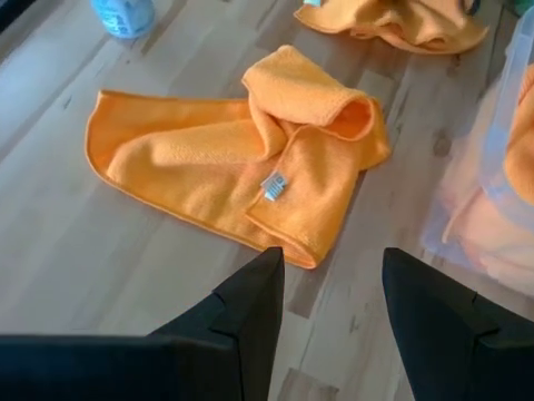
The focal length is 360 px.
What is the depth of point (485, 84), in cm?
42.7
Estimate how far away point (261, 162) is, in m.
0.335
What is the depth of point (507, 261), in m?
0.293
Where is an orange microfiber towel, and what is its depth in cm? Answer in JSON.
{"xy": [187, 152], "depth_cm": 32.6}
